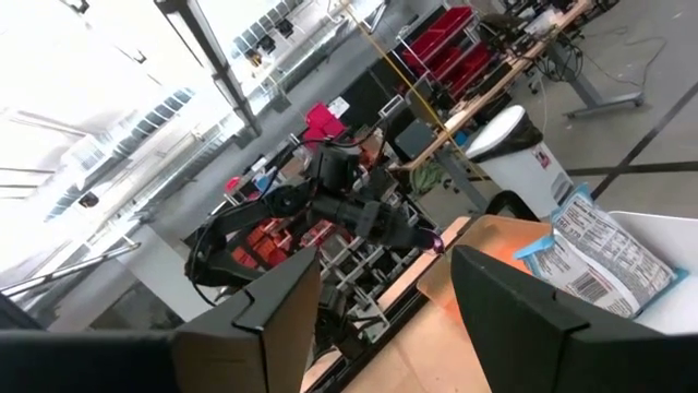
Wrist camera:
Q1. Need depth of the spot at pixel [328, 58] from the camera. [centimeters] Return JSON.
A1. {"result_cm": 497.2}

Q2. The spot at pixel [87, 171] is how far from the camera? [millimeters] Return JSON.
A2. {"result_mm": 3508}

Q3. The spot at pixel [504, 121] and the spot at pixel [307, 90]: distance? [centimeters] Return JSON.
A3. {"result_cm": 338.0}

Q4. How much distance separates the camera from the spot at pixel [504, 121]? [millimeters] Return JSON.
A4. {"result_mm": 2145}

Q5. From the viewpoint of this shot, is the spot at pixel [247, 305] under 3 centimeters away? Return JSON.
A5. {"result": false}

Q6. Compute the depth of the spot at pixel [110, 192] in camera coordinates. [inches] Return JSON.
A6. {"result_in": 152.2}

